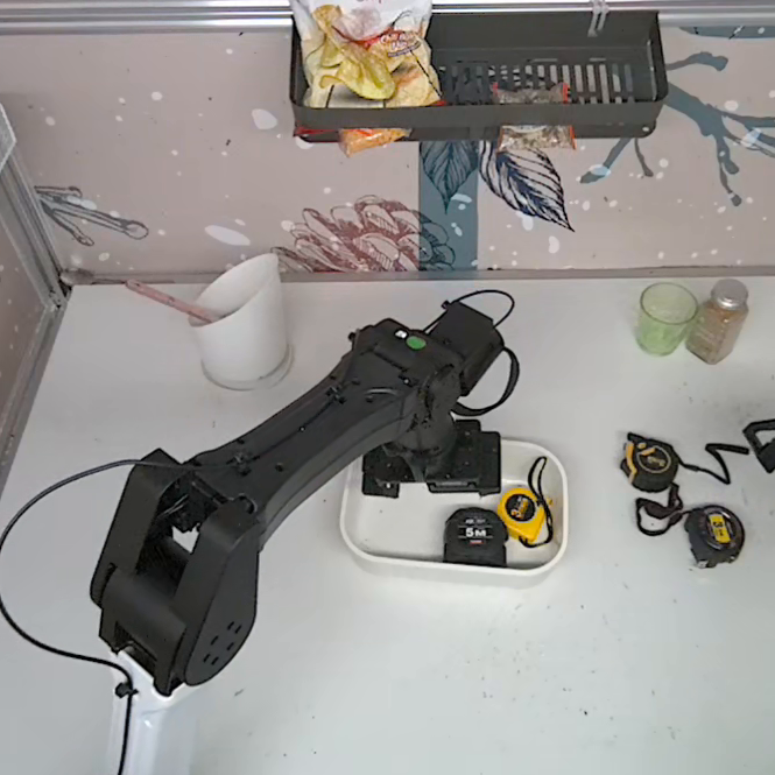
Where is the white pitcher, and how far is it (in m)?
(247, 346), 1.044 m
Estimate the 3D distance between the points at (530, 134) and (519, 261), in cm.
37.7
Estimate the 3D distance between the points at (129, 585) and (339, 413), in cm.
17.5
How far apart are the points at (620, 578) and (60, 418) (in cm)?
72.2
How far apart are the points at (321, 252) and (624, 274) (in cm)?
45.0
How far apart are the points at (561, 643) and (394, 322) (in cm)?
42.0
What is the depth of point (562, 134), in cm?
91.7
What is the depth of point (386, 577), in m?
0.930
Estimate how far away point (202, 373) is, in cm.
110.6
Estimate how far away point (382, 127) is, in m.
0.915
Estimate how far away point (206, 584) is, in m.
0.502
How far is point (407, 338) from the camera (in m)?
0.673
